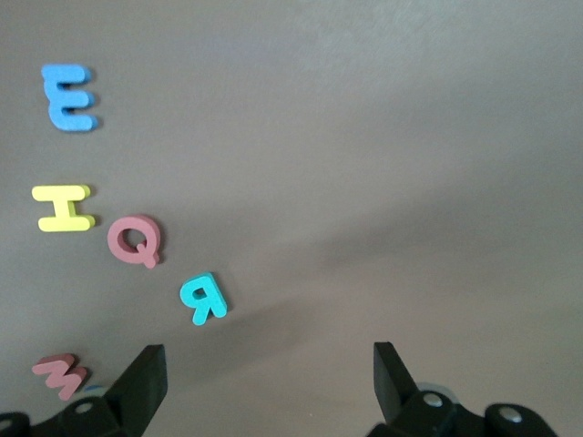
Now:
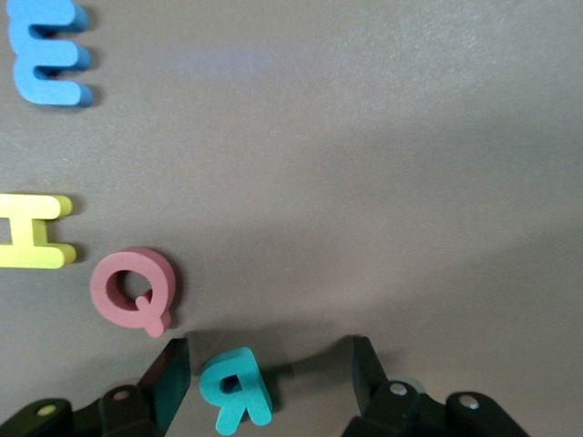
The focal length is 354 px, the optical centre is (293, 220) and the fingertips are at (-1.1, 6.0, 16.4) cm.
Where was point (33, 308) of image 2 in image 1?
[70, 256]
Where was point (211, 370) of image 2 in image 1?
[187, 285]
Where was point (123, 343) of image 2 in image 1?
[130, 275]
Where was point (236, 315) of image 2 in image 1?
[200, 252]
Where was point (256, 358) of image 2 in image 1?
[215, 277]
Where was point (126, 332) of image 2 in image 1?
[132, 267]
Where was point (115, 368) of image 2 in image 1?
[125, 291]
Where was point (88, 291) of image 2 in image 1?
[106, 243]
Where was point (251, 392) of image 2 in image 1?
[213, 298]
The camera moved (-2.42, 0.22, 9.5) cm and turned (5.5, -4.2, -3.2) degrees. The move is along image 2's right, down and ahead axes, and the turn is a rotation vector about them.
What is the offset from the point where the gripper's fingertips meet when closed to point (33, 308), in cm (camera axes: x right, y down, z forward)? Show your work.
Match in image 1: (70, 256)
Lens distortion: small
Without the rotation = (70, 256) rotated by (-5.5, 4.2, 3.2) degrees = (100, 277)
Disparity in x = 100 - 33 = 67 px
Pixels from centre = 100 - 293 = -193 px
Depth = (focal length * move right - pixels from centre * move ahead) / disparity = (354 * (-2.42) - (-193) * 9.5) / 67 = (-856.68 - (-1833.5)) / 67 = 976.82 / 67 = 14.6 cm
Right of the camera: about -10.9 cm
Down from the camera: about 3.7 cm
From the fingertips = (right, down, depth) - fingertips = (-10.9, 3.7, 14.6) - (-1.1, 6.0, 16.4) = (-9.8, -2.3, -1.8) cm
Is that point where the fingertips would close? no
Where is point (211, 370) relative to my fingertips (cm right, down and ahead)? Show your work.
Match in image 1: (187, 285)
Lens distortion: small
Without the rotation = (187, 285) rotated by (-5.5, 4.2, 3.2) degrees = (208, 314)
Disparity in y = 314 - 370 = -56 px
Pixels from centre = 314 - 220 = 94 px
Depth = (focal length * move down - pixels from centre * move ahead) / disparity = (354 * 0.22 - 94 * 9.5) / (-56) = (77.88 - 893) / (-56) = -815.12 / (-56) = 14.6 cm
Right of the camera = (x - centre x) * depth / focal length = (211 - 293) * 14.6 / 354 = -3.4 cm
Down from the camera = (y - centre y) * depth / focal length = (370 - 220) * 14.6 / 354 = 6.2 cm
From the fingertips = (right, down, depth) - fingertips = (-3.4, 6.2, 14.6) - (-1.1, 6.0, 16.4) = (-2.3, 0.2, -1.8) cm
Is that point where the fingertips would close? maybe
